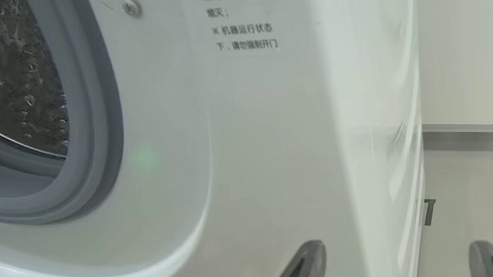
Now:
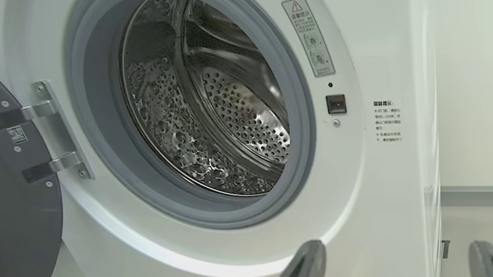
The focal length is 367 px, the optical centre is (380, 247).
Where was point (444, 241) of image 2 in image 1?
[428, 200]
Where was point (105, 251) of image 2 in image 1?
out of view
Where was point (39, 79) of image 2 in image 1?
out of view
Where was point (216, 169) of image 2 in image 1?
hidden
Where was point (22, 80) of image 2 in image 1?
out of view
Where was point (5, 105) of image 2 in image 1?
out of view
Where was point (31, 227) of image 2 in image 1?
out of view
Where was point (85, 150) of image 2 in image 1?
out of view
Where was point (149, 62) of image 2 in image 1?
out of view
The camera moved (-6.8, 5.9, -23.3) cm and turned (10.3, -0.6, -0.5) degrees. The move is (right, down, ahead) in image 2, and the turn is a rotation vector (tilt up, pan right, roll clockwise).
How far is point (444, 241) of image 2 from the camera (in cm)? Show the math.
Match in image 1: (428, 200)
Lens distortion: small
Without the rotation = (428, 200) rotated by (-10.3, 0.6, 0.5) degrees = (432, 267)
Disparity in y = 267 - 241 = 26 px
Pixels from centre = 267 - 247 = 20 px
Depth = (focal length · move down - pixels from centre · move ahead) / disparity = (367 · 5.9 - 20 · (-23.3)) / 26 = (2165.3 - (-466)) / 26 = 2631.3 / 26 = 101.2 cm
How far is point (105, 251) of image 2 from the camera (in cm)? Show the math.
Match in image 1: out of view, so can't triangulate
Depth ≈ 57.4 cm
